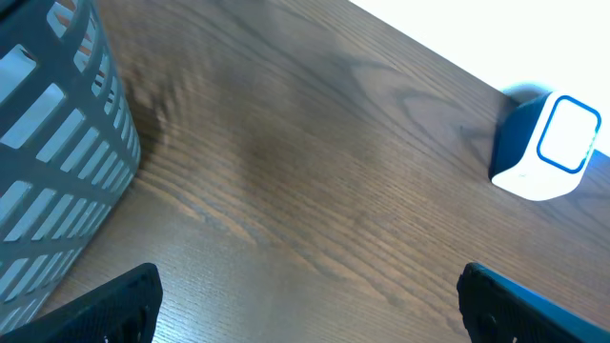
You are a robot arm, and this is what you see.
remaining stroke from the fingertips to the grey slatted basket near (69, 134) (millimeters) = 106
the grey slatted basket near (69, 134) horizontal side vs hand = left
